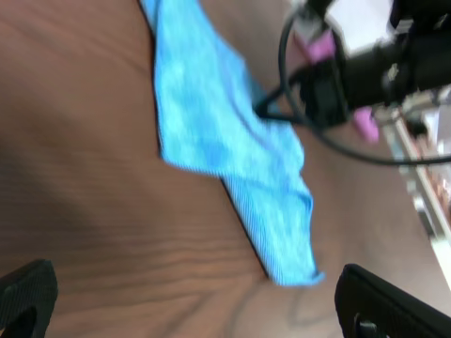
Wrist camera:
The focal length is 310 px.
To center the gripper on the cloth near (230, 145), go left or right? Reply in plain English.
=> In this image, the cloth near (230, 145) sits on the gripper's right.
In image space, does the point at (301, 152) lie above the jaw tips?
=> Yes.
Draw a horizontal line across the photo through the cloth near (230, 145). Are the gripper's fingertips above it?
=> No.
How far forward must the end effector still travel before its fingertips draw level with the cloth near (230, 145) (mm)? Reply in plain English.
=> Looking down the gripper's axis, the fingertips are behind the cloth near (230, 145) by 200 millimetres.
